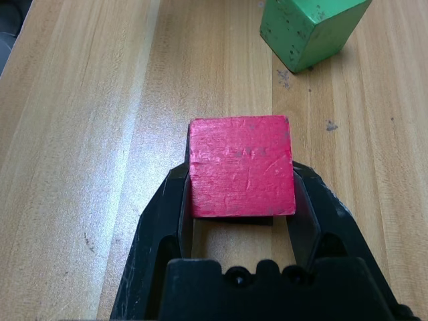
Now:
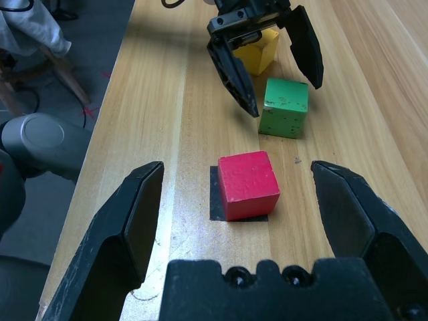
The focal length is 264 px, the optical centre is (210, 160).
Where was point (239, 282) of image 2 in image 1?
on the gripper
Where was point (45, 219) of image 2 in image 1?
hidden
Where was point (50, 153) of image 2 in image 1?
out of view
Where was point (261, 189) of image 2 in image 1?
[269, 185]
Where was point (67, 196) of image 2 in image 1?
hidden
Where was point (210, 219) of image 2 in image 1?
hidden
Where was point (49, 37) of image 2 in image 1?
out of view
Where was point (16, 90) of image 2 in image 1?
out of view
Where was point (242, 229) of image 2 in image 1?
[228, 237]
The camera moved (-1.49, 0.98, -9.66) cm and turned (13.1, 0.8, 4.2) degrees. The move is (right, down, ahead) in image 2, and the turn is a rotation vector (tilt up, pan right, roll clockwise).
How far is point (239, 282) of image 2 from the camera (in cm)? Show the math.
Same point in image 1: it moves with the camera, so can't triangulate
Depth by eye ≈ 6.2 cm
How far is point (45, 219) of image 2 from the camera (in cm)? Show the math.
Same point in image 1: hidden, so can't triangulate
Depth by eye ≈ 107.0 cm
